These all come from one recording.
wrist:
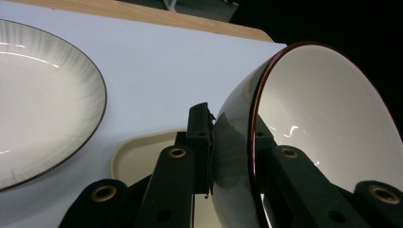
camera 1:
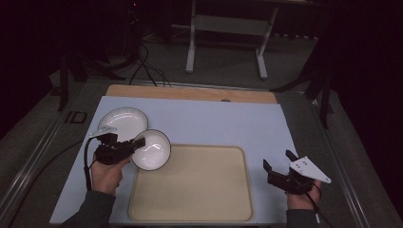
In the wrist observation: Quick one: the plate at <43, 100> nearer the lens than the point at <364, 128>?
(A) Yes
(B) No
B
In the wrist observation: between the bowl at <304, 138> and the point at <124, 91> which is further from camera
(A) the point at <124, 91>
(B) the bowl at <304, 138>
A
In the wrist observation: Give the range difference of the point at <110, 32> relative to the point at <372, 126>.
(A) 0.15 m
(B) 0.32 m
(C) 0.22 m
A
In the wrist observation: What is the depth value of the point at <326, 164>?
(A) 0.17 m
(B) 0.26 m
A
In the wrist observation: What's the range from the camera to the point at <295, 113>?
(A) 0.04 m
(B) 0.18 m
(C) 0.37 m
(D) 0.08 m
B
